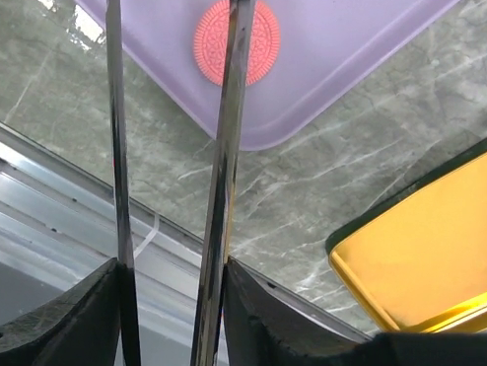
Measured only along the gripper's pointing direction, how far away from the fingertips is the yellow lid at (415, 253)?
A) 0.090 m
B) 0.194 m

A

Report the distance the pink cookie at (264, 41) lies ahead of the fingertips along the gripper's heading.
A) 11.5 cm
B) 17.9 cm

A

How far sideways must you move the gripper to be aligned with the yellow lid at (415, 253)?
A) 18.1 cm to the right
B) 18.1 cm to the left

A

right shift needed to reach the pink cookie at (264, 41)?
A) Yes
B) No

A

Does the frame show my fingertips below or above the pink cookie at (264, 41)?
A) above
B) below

B

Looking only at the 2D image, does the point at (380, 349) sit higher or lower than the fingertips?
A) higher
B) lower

B

